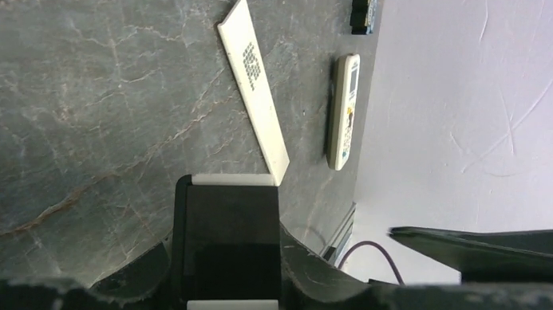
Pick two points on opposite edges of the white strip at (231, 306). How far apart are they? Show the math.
Actual size: about 1.8 cm
Edges: (187, 306), (278, 306)
Apparent size = 278 - 187 = 91 px
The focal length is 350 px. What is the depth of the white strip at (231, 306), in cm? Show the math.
Distance = focal length * actual size / apparent size = 350 * 1.8 / 91 = 6.9 cm
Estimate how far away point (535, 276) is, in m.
0.189
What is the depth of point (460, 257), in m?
0.190
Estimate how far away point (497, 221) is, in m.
0.636
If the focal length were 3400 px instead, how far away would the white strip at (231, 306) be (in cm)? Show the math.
Distance = focal length * actual size / apparent size = 3400 * 1.8 / 91 = 67.3 cm
